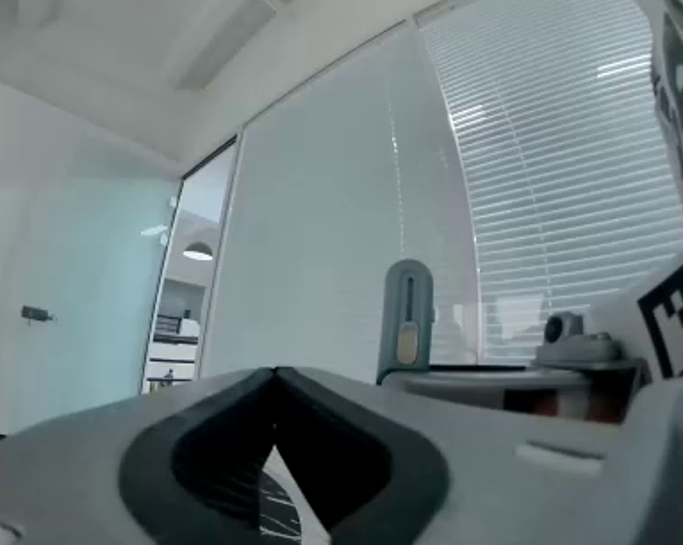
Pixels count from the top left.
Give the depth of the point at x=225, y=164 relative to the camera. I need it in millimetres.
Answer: 1806 millimetres
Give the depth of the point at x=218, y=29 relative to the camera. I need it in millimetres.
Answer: 1661 millimetres
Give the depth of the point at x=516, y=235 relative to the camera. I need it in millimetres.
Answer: 614 millimetres
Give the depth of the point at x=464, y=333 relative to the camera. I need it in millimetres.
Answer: 644 millimetres
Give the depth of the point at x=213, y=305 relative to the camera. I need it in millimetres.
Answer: 1241 millimetres
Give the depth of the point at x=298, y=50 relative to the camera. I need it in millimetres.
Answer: 1291 millimetres
